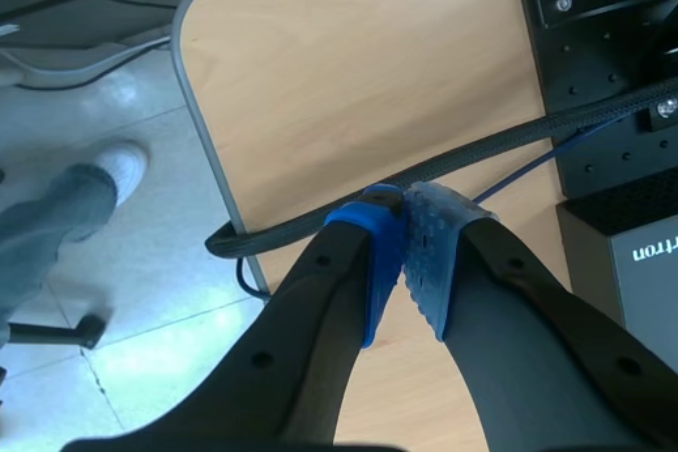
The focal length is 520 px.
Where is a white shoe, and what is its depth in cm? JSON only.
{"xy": [123, 158], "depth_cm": 102.4}
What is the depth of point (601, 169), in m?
0.380
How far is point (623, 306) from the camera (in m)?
0.330
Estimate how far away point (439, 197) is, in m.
0.118
